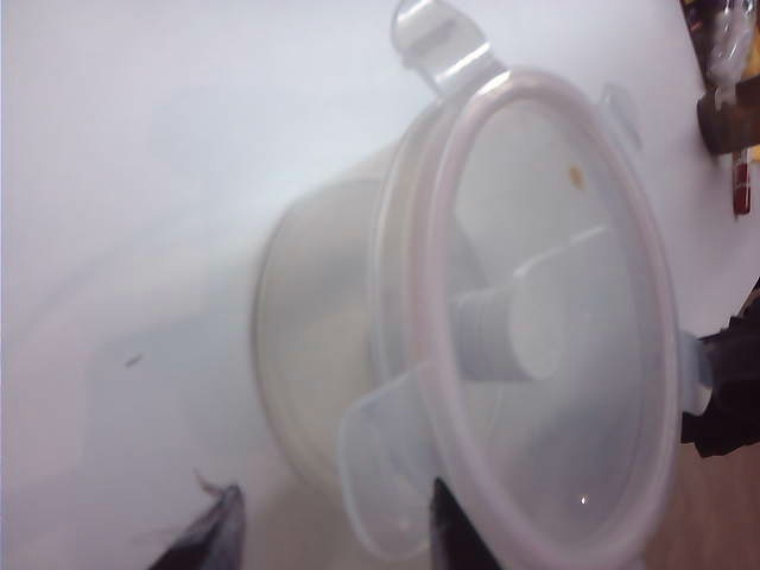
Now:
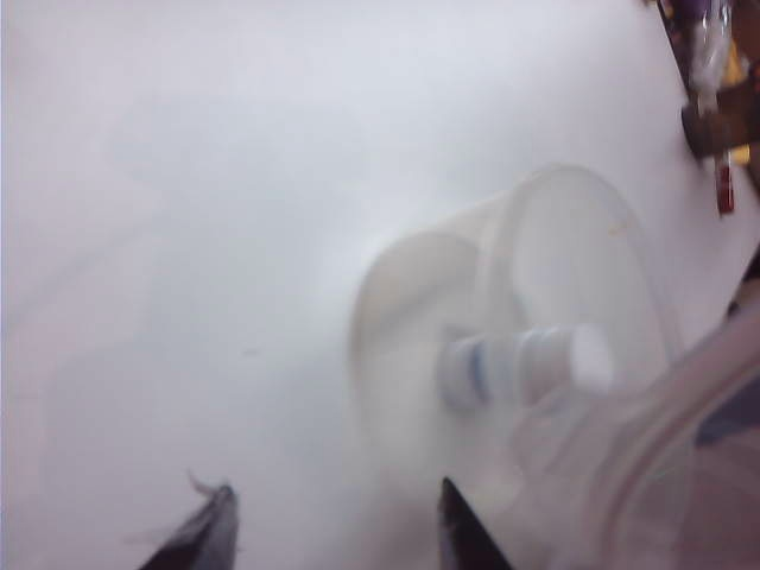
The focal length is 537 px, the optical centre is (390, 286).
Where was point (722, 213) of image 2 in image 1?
[737, 214]
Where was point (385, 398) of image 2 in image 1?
[317, 410]
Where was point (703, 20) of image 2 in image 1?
[725, 9]
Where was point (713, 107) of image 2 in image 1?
[731, 99]
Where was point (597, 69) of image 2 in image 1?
[603, 52]
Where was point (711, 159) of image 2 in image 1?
[728, 157]
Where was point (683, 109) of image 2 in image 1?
[699, 101]
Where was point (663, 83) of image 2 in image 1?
[678, 73]
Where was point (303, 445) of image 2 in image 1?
[204, 466]
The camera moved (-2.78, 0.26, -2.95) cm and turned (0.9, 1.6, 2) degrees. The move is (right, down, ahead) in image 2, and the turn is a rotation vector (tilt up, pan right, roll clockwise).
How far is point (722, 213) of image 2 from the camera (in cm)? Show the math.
Match in image 1: (737, 214)
Lens distortion: small
Without the rotation = (737, 214) rotated by (-0.9, -1.6, -2) degrees = (713, 212)
Shift in x = 713 - 722 = -9 px, too small to triangulate
Depth ≈ 69.4 cm
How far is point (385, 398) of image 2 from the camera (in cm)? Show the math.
Match in image 1: (317, 410)
Lens distortion: small
Without the rotation = (317, 410) rotated by (-0.9, -1.6, -2) degrees = (306, 422)
Shift in x = 306 - 385 = -79 px
Pixels from centre = 306 - 390 = -84 px
Depth = (focal length · move right - pixels from centre · move ahead) / shift = (537 · (-2.78) - (-84) · (-2.95)) / (-79) = (-1492.86 - 247.8) / (-79) = -1740.66 / (-79) = 22.0 cm
